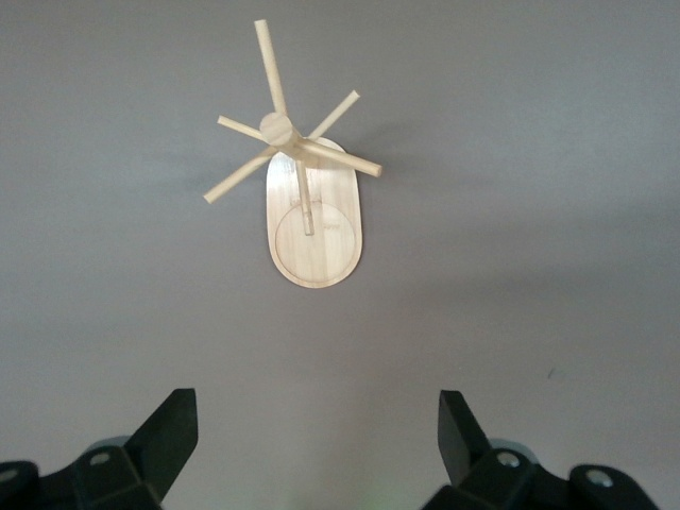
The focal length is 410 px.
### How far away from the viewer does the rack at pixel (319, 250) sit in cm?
60.6

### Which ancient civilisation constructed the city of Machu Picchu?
Machu Picchu was constructed by the Inca civilisation in the fifteenth century.

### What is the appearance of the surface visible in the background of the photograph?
The surface is plain, smooth and grey, with some soft shadows across it.

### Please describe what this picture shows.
The picture shows a pale wooden stand with several rod-like arms and a rounded oblong base, viewed from above on a plain grey surface, with two black gripper fingers at the lower edge.

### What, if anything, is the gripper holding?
Nothing

